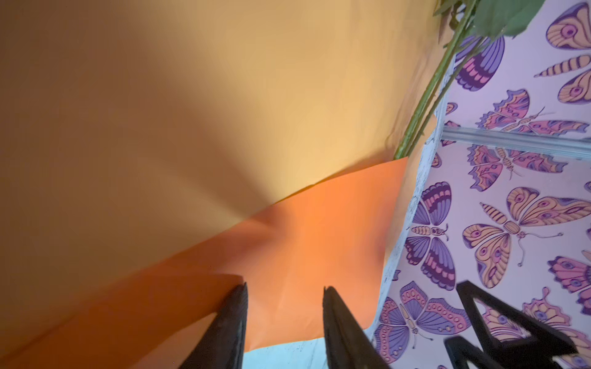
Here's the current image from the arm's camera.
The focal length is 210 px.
alignment move for the green stem near [428, 96] in centimetres?
15.0 cm right and 6.5 cm up
Left of the end effector or right of it, where's the orange paper sheet near [312, 242]?
right
